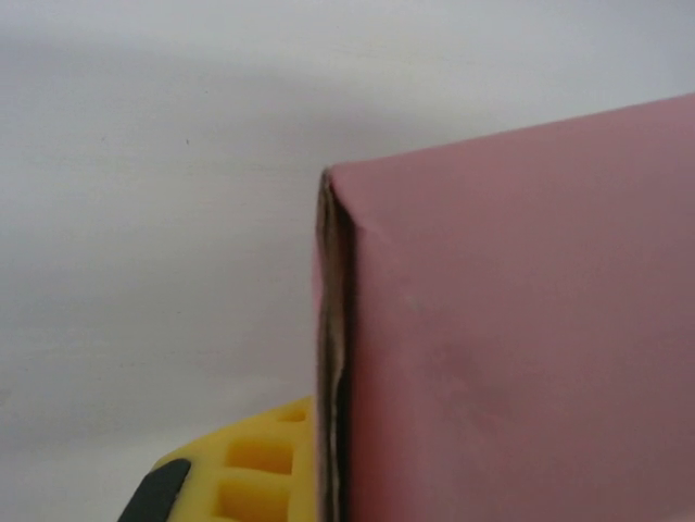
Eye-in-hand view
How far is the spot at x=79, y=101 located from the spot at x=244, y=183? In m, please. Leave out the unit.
0.10
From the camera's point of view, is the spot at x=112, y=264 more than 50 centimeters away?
nope
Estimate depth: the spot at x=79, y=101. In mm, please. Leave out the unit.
223
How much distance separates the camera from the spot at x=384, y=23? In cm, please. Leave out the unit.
32
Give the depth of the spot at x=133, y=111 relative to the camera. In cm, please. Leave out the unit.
23
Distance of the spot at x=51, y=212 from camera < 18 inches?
yep
